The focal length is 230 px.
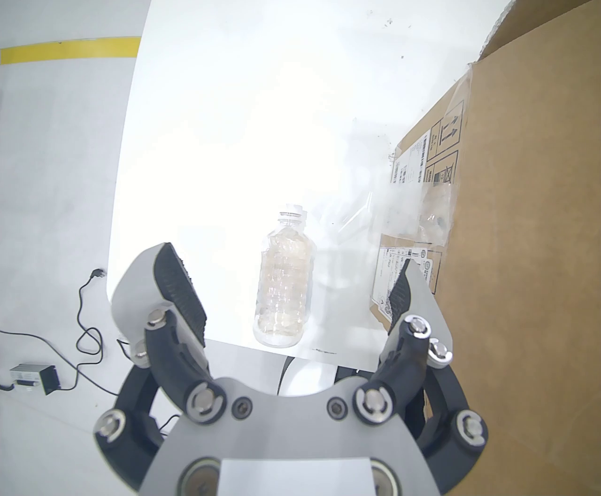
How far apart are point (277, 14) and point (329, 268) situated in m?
0.374

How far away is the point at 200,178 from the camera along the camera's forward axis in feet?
1.079

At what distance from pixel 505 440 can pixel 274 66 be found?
440 millimetres

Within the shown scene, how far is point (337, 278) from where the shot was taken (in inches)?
12.88

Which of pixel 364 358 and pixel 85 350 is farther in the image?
pixel 85 350

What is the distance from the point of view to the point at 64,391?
3.435ft

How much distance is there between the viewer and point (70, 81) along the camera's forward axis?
0.934m

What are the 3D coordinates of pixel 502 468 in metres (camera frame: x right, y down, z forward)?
(0.117, 0.121, 0.106)

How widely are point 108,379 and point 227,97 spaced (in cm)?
135.2

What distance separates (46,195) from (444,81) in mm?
1536

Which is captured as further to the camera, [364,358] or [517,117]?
[364,358]

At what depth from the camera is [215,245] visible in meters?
0.335

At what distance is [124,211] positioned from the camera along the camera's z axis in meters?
0.340

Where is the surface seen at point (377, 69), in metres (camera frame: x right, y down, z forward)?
(0.120, -0.253, 0.299)

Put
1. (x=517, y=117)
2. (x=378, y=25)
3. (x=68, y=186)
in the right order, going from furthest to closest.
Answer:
(x=68, y=186) → (x=378, y=25) → (x=517, y=117)

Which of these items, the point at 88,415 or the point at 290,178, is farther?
the point at 88,415

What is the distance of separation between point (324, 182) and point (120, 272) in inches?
13.72

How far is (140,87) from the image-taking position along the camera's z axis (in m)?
0.324

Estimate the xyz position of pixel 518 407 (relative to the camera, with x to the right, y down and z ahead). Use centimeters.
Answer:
(11.8, 8.2, 10.4)

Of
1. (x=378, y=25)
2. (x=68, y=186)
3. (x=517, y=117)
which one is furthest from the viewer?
(x=68, y=186)

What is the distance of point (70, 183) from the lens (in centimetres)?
96.5

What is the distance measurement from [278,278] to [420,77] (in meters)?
0.337

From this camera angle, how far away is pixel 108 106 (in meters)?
0.933
